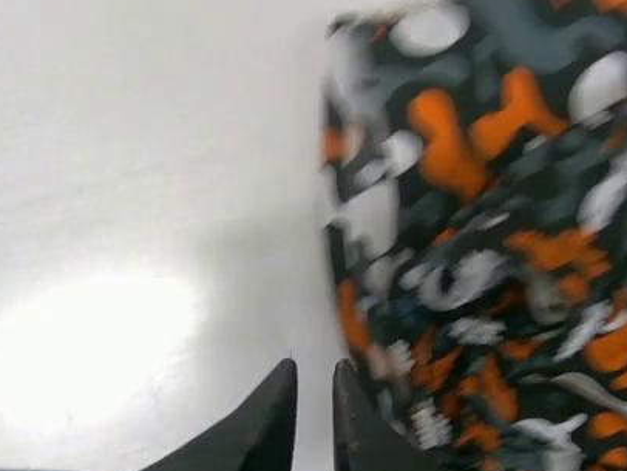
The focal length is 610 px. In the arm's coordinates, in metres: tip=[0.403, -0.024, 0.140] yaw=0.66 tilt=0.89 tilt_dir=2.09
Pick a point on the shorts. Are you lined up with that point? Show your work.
Shorts: at (569, 221)
Where the gripper would land if it went straight down: (277, 337)
Gap right in the picture ≈ 0.102 m
Gap up in the picture ≈ 0.046 m
Picture right, in the arm's axes = (cos(yaw), sin(yaw)) = (cos(0.66), sin(0.66)) = (0.790, 0.613)
Picture up, in the arm's axes = (-sin(yaw), cos(yaw)) = (-0.613, 0.790)
Move = gap right × picture right + gap up × picture up = 0.102 × (0.790, 0.613) + 0.046 × (-0.613, 0.790) = (0.052, 0.099) m
New position = tip + move = (0.403, -0.024) + (0.052, 0.099) = (0.455, 0.075) m
Distance to move = √(0.052² + 0.099²) = 0.112 m
Lined up (within 0.02 m)? 0.112 ≥ 0.02, so no
